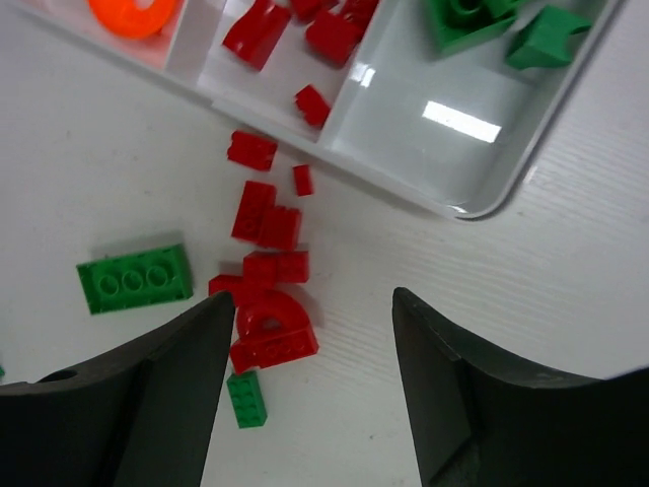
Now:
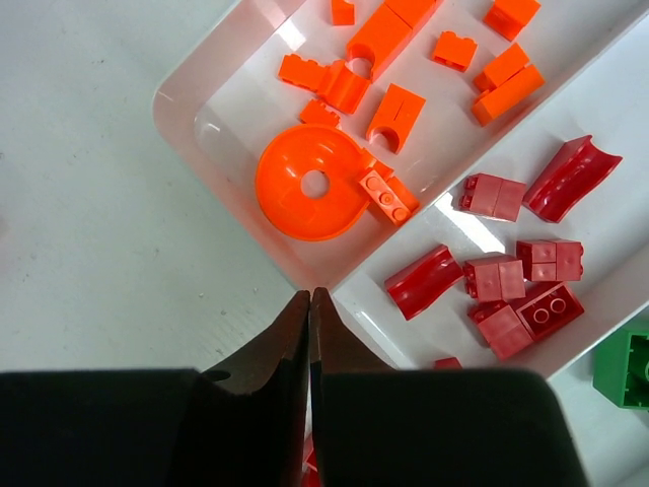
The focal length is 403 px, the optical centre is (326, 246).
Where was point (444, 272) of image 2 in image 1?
[271, 15]
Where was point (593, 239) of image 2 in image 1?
out of view
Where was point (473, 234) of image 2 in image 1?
out of view
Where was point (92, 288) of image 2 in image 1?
[37, 180]
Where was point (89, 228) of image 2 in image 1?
[13, 133]
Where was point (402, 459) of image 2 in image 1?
on the gripper
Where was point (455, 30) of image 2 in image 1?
out of view
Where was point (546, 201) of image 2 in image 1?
out of view
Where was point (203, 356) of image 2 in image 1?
[137, 196]
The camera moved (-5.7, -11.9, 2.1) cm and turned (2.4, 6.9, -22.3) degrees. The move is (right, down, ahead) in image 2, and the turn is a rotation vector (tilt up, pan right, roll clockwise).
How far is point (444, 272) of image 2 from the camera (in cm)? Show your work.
Same point in image 1: (271, 15)
Lens distortion: small
With the camera's turn undone = (271, 15) rotated by (-2.4, -6.9, 22.3) degrees = (312, 22)
Disparity in y = 22 - 272 = -250 px
Pixels from centre = 22 - 246 = -224 px
Depth = (focal length · move down - pixels from centre · move ahead) / disparity = (403 · (-11.9) - (-224) · 2.1) / (-250) = (-4795.7 - (-470.4)) / (-250) = -4325.3 / (-250) = 17.3 cm
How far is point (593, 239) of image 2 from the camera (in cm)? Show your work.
Same point in image 1: out of view, so can't triangulate
Estimated depth ≈ 17.3 cm
